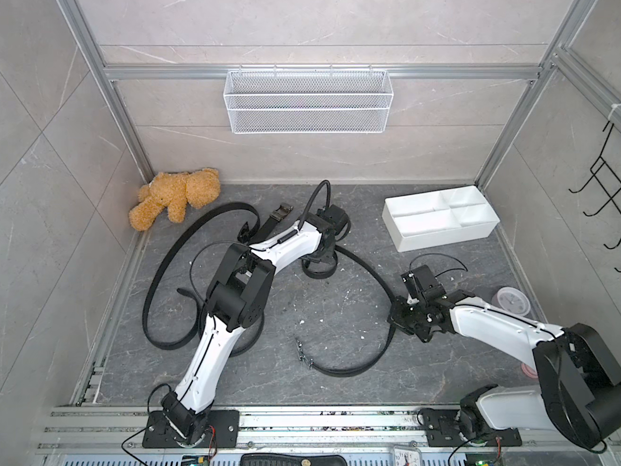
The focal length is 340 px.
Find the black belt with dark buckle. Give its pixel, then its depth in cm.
(253, 234), 107.3 cm
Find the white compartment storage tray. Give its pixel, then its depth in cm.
(419, 220), 108.0 cm
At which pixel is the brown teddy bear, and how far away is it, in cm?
(197, 188), 108.1 cm
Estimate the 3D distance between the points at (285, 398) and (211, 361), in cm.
27.3
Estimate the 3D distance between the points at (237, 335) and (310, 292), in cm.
36.8
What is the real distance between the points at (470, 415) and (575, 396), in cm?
28.5
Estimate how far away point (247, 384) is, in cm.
81.7
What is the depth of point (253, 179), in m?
1.268
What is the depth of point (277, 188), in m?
1.225
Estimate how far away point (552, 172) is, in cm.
94.4
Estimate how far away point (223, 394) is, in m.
0.802
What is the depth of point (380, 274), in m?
1.004
